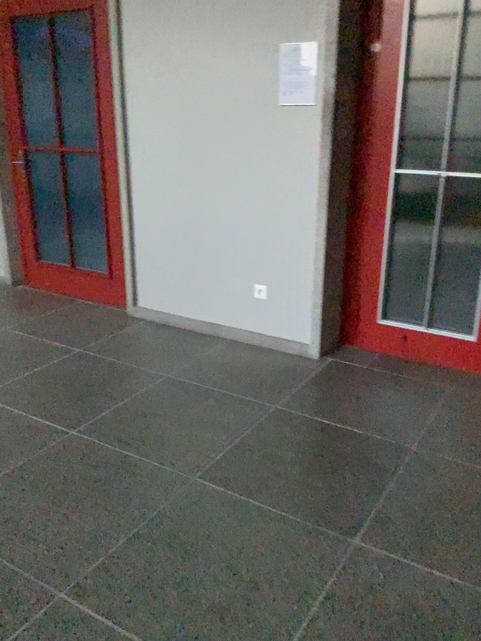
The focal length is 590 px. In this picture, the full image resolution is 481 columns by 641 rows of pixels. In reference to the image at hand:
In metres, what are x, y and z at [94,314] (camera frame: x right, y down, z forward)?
(-1.02, -0.04, 4.13)

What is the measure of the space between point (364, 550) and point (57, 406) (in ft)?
5.34

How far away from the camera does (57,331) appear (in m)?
3.83

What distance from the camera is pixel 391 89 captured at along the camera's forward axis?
10.0ft

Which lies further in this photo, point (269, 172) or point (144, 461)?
point (269, 172)

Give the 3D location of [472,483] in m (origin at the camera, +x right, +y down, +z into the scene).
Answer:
(0.90, 0.64, 2.33)

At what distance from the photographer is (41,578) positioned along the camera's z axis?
1.86m

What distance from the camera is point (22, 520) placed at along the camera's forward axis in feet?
6.94

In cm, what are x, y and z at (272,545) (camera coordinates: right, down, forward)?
(11, 75, 201)

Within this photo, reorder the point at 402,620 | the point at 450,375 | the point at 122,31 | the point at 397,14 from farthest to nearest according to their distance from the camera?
the point at 122,31 → the point at 450,375 → the point at 397,14 → the point at 402,620

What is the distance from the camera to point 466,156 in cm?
300

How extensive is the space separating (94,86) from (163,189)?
0.86 meters

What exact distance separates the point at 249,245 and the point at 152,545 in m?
1.97

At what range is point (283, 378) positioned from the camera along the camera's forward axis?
3.22 metres

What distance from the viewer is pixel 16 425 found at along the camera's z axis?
2727mm

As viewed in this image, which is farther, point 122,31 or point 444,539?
point 122,31

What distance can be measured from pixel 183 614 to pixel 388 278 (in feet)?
7.37

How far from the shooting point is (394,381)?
10.5ft

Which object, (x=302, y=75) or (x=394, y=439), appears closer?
(x=394, y=439)

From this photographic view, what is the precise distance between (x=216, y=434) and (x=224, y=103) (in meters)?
1.87

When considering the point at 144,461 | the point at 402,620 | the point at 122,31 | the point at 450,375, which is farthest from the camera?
the point at 122,31

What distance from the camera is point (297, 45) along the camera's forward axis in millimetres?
3005

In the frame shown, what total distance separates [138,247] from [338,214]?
1386mm
